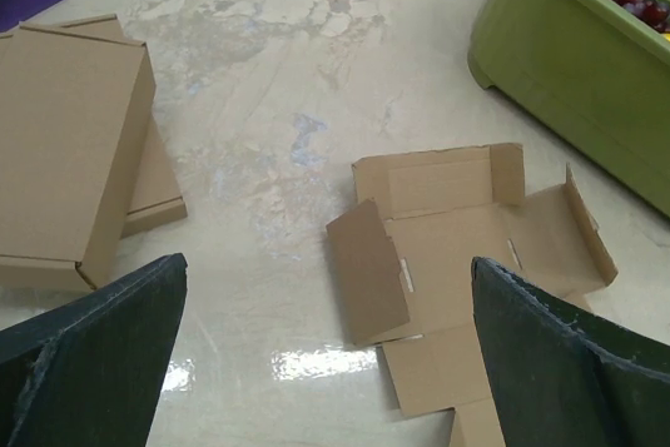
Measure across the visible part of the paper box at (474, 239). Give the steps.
Physical size ≈ 22.7 cm
Opposite edges: (396, 392), (522, 148)
Apparent size = √((522 - 396)² + (392 - 148)²) = 275 px
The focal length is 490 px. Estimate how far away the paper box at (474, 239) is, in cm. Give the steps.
Distance = focal length × physical size / apparent size = 490 × 22.7 / 275 = 40.4 cm
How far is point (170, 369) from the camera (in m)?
0.344
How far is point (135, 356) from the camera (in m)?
0.112
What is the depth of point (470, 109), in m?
0.510
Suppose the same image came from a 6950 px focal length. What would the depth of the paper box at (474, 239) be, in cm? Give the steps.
Distance = focal length × physical size / apparent size = 6950 × 22.7 / 275 = 573.7 cm
